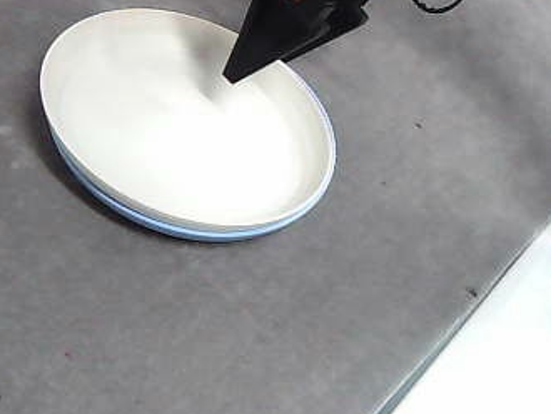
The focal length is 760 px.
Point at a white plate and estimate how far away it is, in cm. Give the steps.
Location: (197, 151)
Edges: (54, 44), (311, 206)
Size in the image = sqrt((311 - 54)**2 + (206 - 44)**2) = 304 px
Actual size ~ 20.3 cm
Distance = focal length * actual size / size in the image = 760 * 20.3 / 304 = 50.8 cm
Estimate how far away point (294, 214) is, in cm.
49.7
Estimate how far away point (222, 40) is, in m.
0.579
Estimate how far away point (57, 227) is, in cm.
46.8
